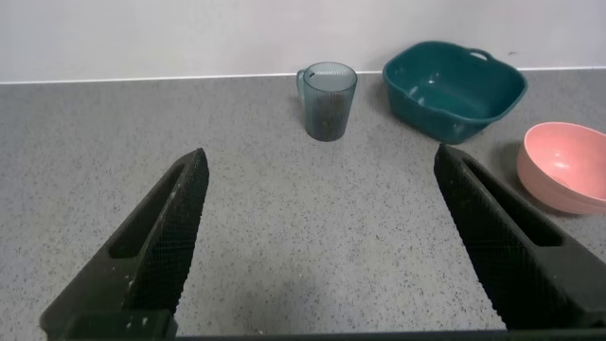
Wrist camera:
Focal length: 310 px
Identify the ribbed translucent grey-blue cup and give its position relative to the camera as x, y, z in metres, using the axes x right, y down, z forward.
0.051, -0.149, 0.516

